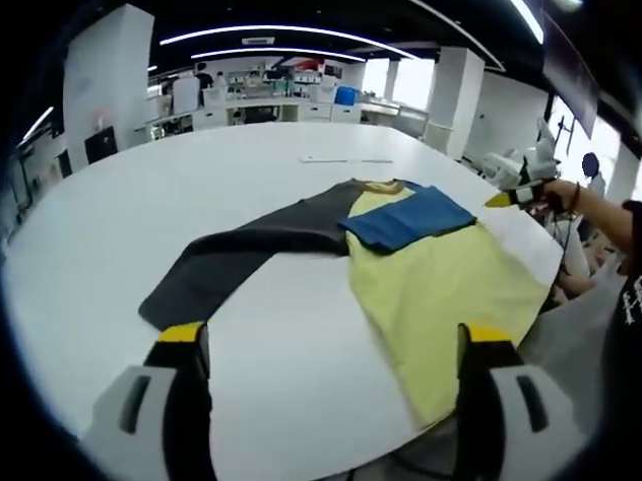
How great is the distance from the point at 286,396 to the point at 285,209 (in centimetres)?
27.9

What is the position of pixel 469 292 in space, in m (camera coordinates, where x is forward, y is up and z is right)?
(0.242, -0.075, 0.208)

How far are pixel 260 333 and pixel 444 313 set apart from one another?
210mm

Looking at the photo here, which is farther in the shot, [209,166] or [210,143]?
[210,143]

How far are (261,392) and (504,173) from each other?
9.090ft

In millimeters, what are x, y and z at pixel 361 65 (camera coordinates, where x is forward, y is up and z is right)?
(5444, 6033, 1303)

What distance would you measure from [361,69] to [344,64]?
2.063 feet

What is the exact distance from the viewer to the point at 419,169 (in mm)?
596

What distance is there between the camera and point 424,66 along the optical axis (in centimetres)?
375.8

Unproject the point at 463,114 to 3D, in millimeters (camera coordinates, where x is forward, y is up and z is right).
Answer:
(3080, 2593, 2898)

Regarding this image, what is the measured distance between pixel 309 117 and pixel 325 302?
8.045 ft

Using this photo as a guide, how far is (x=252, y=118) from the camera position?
2765 millimetres

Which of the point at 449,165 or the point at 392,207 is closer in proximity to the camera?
the point at 392,207

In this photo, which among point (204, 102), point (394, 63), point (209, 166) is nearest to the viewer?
point (209, 166)

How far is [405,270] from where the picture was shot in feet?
0.88

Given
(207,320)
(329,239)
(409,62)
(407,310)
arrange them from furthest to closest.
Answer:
(409,62) → (329,239) → (407,310) → (207,320)

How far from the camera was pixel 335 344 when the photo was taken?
0.19 meters

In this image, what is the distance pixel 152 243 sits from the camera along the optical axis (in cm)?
26.2

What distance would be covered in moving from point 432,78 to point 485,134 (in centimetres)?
197.6

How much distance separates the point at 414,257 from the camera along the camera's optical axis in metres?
0.29

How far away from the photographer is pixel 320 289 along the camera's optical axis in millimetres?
239

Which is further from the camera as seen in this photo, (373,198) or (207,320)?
(373,198)

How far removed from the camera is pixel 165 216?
31.4 centimetres
